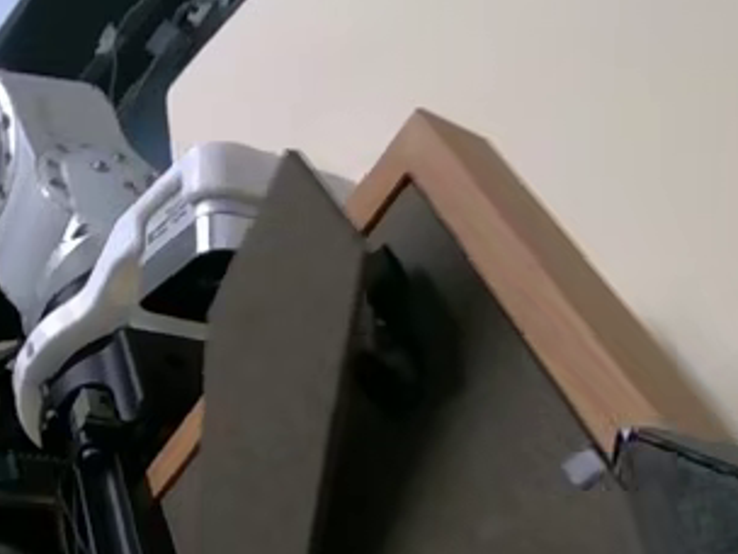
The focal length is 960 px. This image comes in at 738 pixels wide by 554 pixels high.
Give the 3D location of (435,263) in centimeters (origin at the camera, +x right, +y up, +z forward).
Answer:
(1.1, 0.2, 17.1)

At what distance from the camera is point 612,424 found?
13.3 cm

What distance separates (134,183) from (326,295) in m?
0.151

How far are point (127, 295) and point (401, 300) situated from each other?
0.256 feet

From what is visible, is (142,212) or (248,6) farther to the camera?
(248,6)

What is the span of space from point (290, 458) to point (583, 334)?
0.051m

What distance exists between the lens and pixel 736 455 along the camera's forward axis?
9.0cm

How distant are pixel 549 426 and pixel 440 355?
0.026m

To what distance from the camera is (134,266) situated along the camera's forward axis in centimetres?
21.9

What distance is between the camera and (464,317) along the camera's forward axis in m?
0.162

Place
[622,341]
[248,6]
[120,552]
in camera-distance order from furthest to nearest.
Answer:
[248,6]
[120,552]
[622,341]

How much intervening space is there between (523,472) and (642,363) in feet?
0.075

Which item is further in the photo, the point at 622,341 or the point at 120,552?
the point at 120,552

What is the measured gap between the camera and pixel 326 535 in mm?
173

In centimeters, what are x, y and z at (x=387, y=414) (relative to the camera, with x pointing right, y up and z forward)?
(0.3, -2.4, 16.9)

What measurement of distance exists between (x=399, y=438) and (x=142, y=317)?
0.279 ft

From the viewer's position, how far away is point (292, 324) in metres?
0.159

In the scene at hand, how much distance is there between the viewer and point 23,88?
307 mm

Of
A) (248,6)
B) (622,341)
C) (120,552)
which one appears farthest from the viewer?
(248,6)

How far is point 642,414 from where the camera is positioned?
130mm

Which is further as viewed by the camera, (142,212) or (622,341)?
(142,212)

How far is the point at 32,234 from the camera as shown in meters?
0.277

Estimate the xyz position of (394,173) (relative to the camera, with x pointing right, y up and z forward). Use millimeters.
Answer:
(4, 19, 185)
